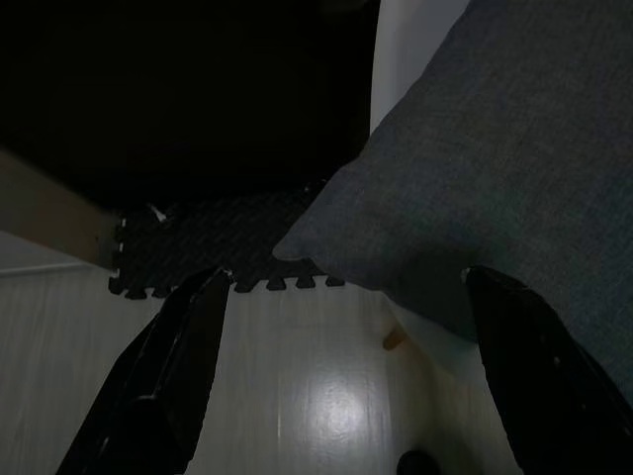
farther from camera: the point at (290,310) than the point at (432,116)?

Yes

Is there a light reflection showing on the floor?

Yes, there is.

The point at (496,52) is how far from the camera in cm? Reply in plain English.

That's 22.1 cm.

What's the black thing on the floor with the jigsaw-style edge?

An interlocking foam mat

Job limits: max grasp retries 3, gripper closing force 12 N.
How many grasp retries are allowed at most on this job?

3 retries

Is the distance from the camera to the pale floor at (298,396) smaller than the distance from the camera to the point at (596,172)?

No

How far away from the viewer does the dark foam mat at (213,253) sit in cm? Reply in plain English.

About 79.6 cm from the camera.

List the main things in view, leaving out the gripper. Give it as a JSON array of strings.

["grey cushion", "black foam mat", "pale floor"]

